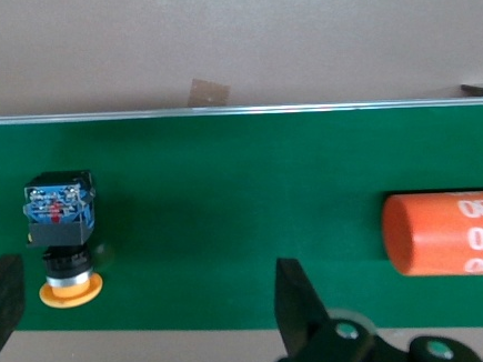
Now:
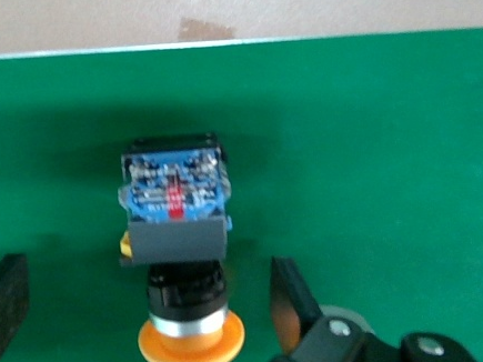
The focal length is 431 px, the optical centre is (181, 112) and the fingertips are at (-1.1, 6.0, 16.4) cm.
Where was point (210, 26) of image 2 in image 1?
[212, 84]
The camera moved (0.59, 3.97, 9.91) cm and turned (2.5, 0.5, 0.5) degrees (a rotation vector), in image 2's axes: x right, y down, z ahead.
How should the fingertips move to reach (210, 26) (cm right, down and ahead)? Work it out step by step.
In image 1: (212, 84)
Lens distortion: small
Corrected for the turn = (212, 84) rotated by (-2.5, -0.5, -0.5) degrees = (208, 103)
Disparity in y = 103 − 26 = 77 px
Pixels from centre = 103 − 112 = -9 px
Depth = (focal length × move down − pixels from centre × move ahead) ÷ disparity = (431 × 3.97 − (-9) × 9.91) ÷ 77 = (1711.07 − (-89.19)) ÷ 77 = 1800.26 ÷ 77 = 23.4 cm
Right of the camera = (x − centre x) × depth ÷ focal length = (210 − 181) × 23.4 ÷ 431 = 1.6 cm
Down from the camera = (y − centre y) × depth ÷ focal length = (26 − 112) × 23.4 ÷ 431 = -4.7 cm
Offset = (right, down, depth) − fingertips = (1.6, -4.7, 23.4) − (-1.1, 6.0, 16.4) = (2.7, -10.7, 7.0) cm
Between the fingers? no
